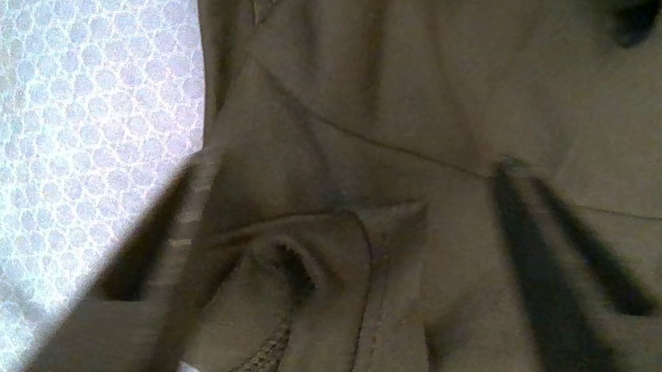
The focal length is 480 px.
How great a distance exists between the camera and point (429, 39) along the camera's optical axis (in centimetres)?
14.1

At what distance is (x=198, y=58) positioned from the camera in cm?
14.8

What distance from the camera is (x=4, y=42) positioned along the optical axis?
15.1 centimetres

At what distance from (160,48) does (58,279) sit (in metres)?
0.09

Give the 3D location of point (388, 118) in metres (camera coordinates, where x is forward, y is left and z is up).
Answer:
(0.143, -0.017, 0.020)

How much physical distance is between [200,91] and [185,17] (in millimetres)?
23

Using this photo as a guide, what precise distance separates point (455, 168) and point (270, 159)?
5.7 cm

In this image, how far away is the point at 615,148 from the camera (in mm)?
148

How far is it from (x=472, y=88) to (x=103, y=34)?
11.7 centimetres

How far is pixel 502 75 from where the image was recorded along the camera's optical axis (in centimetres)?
14.6

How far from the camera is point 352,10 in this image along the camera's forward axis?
132 millimetres

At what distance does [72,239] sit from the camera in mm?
158

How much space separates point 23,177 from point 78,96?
0.113 ft

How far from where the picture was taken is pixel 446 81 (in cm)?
14.4

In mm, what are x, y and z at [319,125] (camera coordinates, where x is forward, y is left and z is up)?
(140, 3, 18)

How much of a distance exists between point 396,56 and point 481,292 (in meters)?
0.08

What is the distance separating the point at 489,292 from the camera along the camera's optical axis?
14.9cm

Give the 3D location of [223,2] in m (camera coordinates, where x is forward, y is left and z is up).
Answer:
(0.135, 0.031, 0.053)
